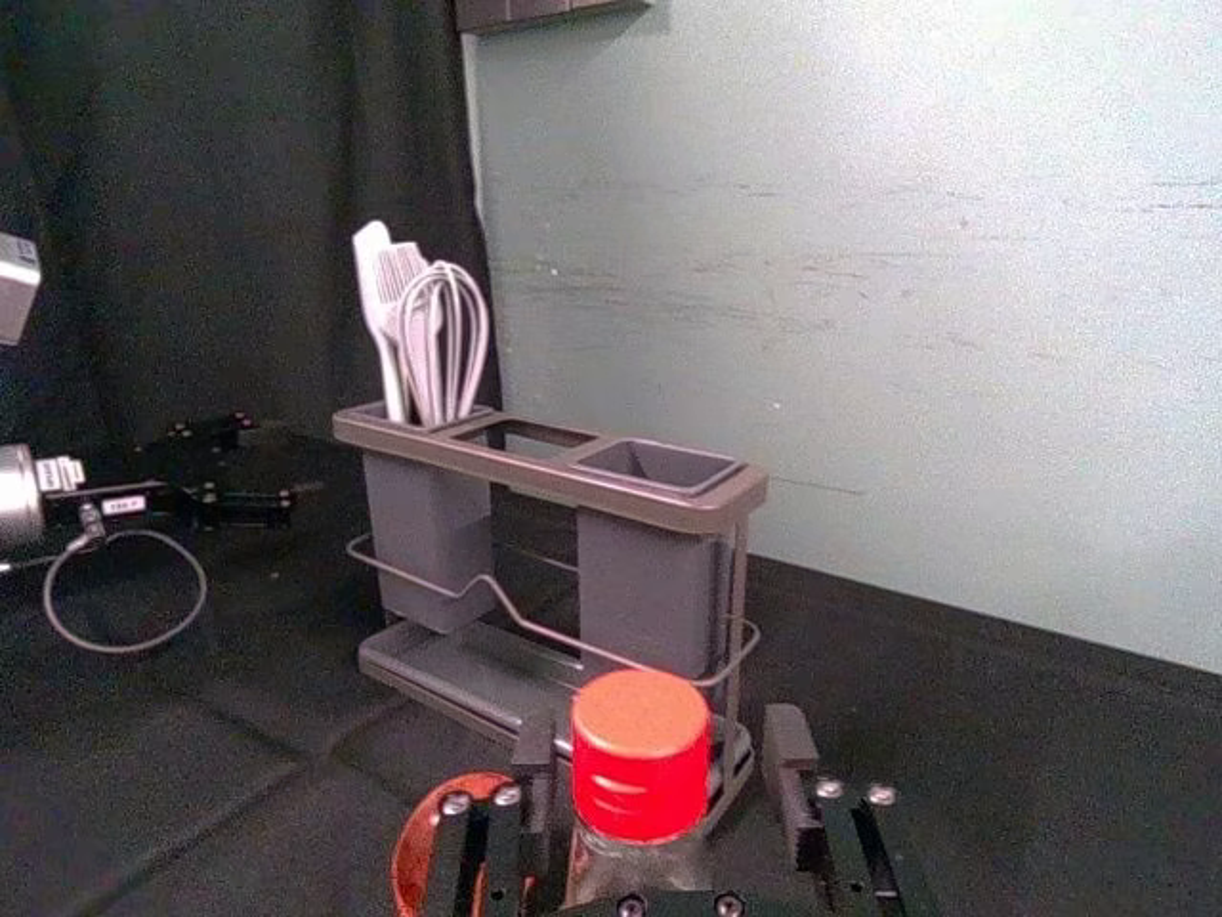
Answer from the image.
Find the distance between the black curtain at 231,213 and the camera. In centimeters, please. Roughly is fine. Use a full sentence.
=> The z-distance from the camera to the black curtain at 231,213 is 85 cm.
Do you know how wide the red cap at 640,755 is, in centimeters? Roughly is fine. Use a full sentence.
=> From the image, the width of the red cap at 640,755 is estimated at 3 cm.
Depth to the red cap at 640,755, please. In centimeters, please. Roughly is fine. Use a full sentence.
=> The red cap at 640,755 appears at a camera distance of 14 cm.
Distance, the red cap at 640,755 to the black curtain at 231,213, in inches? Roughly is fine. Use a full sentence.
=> Going straight from the red cap at 640,755 to the black curtain at 231,213 covers 35 in.
